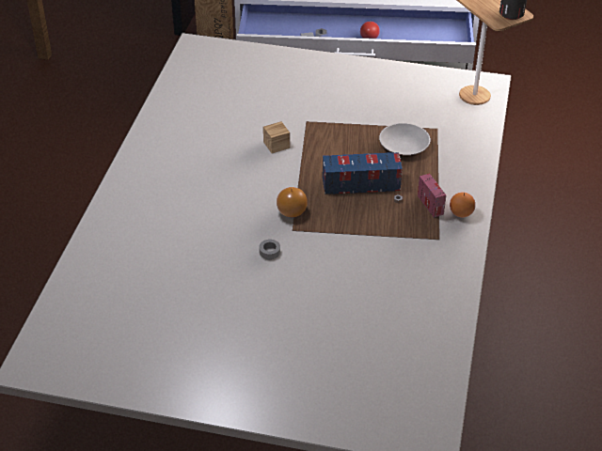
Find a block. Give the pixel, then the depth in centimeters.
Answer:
(277, 137), 288.9 centimeters

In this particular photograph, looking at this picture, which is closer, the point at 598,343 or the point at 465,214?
the point at 465,214

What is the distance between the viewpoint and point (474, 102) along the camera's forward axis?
307.8cm

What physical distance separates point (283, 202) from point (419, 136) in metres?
0.49

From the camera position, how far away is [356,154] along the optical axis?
2.80 meters

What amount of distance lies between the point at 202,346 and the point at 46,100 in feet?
6.49

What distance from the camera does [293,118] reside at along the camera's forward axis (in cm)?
303.2

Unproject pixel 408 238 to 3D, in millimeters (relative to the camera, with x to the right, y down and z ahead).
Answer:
(267, 31, 2682)

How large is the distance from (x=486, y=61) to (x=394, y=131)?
1.47 metres

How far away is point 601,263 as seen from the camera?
136.93 inches

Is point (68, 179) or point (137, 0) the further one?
point (137, 0)

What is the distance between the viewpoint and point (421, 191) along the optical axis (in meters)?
2.76

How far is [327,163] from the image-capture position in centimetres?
277.2

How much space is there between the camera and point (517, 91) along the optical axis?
13.632 ft

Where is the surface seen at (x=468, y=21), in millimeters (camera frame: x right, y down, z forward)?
(573, -698, 3694)

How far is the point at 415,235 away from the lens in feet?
8.82

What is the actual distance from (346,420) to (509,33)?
102.21 inches

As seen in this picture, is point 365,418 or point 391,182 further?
point 391,182

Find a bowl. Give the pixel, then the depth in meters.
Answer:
(404, 138), 2.961 meters
